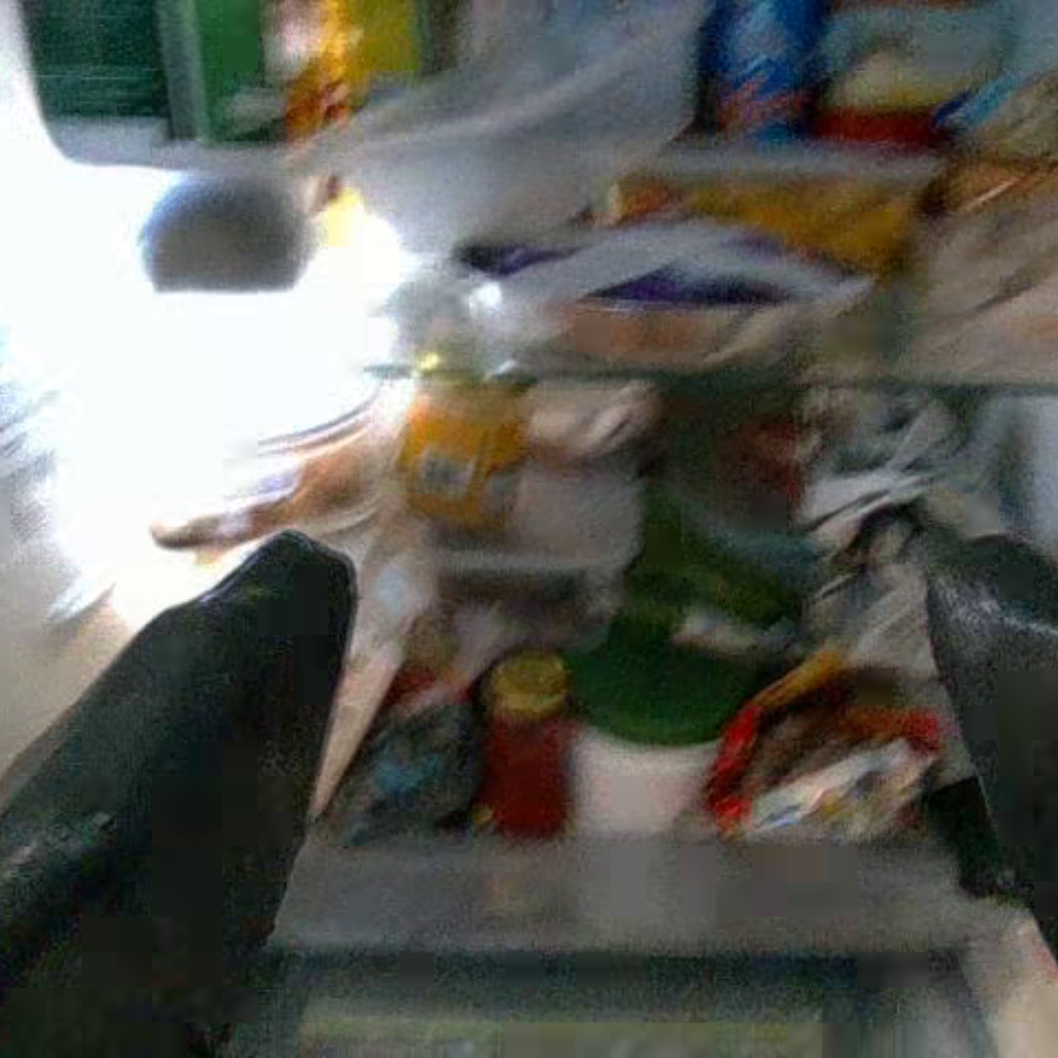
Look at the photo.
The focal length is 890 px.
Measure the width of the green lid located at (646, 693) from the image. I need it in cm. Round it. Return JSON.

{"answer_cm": 5}

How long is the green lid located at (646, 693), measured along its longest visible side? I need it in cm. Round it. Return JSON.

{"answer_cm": 9}

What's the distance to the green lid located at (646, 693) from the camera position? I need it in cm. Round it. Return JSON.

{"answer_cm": 44}

